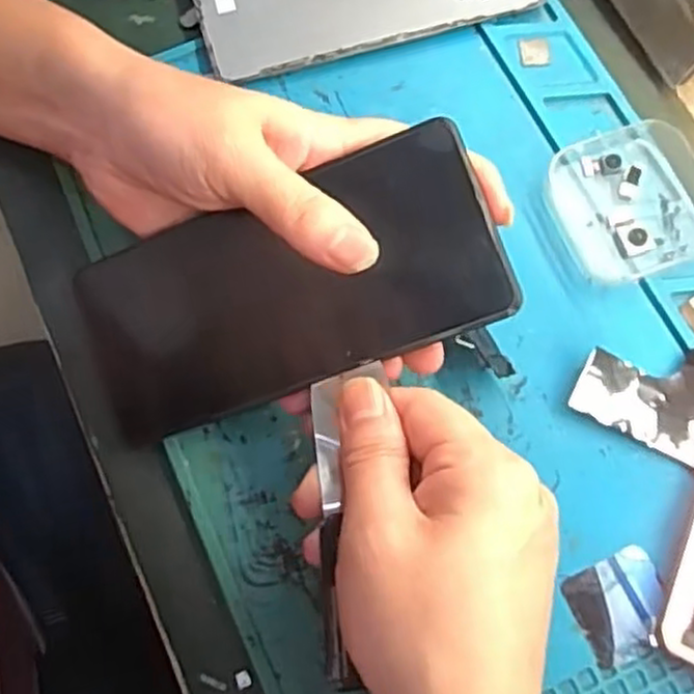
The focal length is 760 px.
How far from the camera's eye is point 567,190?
1.095ft

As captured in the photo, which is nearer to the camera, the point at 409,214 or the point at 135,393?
the point at 409,214

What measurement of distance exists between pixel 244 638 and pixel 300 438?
0.250ft

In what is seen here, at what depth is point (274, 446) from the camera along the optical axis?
30.8 cm

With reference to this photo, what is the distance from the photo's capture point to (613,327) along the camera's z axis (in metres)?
0.325

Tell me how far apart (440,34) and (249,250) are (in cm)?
15.2

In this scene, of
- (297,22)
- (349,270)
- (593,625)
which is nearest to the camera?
(349,270)

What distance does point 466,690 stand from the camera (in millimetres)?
217

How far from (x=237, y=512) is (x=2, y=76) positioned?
197 millimetres

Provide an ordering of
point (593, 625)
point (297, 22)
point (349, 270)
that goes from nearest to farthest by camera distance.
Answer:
1. point (349, 270)
2. point (593, 625)
3. point (297, 22)

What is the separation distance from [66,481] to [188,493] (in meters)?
0.237

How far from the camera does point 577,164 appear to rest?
1.097 feet

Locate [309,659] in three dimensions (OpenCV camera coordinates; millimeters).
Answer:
(-14, 114, 290)

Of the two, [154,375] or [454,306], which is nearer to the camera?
[454,306]

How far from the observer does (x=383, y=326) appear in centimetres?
27.9

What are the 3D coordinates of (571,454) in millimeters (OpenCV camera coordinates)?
(89, 42, 312)

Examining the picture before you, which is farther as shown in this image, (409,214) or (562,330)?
(562,330)

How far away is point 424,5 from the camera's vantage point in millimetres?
353

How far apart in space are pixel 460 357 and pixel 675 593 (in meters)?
0.116

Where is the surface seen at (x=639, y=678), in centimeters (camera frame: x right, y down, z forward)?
(10.6, 12.0, 29.5)

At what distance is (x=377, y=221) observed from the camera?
278 millimetres

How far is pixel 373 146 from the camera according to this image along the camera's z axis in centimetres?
27.5

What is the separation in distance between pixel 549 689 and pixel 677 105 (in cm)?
26.0
